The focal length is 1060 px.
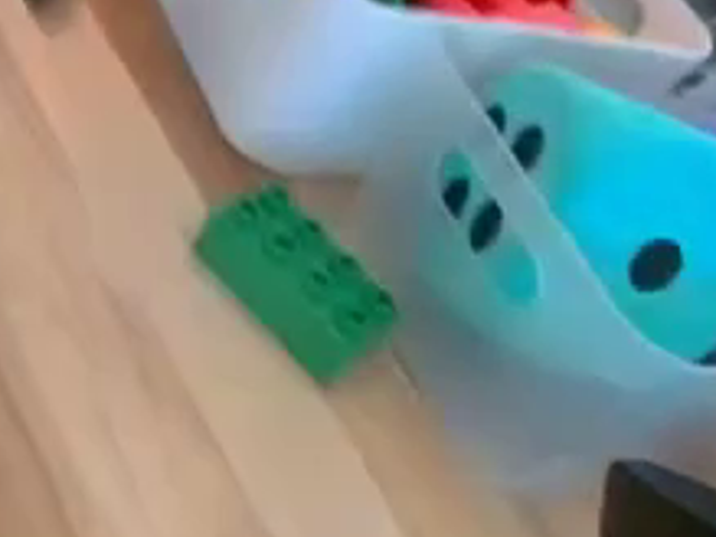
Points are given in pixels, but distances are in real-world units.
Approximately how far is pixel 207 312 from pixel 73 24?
14.0 cm

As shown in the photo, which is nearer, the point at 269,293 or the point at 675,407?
the point at 675,407

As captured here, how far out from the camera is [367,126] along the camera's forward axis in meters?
0.384

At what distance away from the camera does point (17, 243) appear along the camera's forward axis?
313mm

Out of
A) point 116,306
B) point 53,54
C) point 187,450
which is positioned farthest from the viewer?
point 53,54

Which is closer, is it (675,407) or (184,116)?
(675,407)

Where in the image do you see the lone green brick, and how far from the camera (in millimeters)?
(292, 276), 335 millimeters

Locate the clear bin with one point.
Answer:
(577, 394)

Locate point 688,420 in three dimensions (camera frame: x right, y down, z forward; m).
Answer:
(0.097, 0.046, 0.337)

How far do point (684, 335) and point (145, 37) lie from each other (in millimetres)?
226

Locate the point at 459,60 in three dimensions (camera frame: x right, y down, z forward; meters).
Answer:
(0.031, -0.068, 0.361)

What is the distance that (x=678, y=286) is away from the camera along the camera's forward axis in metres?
0.333

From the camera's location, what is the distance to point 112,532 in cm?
26.5

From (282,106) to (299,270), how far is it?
68 millimetres

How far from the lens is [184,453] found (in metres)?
0.294

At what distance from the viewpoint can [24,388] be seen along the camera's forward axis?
0.280 metres

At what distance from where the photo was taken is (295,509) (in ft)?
0.985

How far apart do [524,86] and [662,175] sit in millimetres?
52

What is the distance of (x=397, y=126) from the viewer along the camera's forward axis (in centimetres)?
36.7
